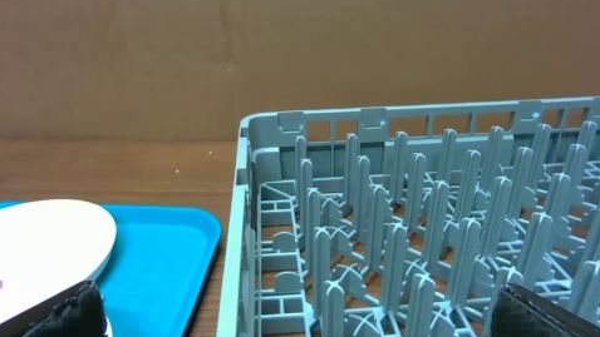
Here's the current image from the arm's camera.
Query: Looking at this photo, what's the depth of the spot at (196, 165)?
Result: approx. 57.2 cm
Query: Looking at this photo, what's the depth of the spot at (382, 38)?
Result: approx. 54.9 cm
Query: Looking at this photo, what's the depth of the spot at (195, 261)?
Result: approx. 38.7 cm
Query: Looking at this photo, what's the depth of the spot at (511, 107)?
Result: approx. 47.1 cm
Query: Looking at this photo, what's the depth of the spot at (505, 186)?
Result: approx. 33.5 cm
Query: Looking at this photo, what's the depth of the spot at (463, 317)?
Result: approx. 30.4 cm
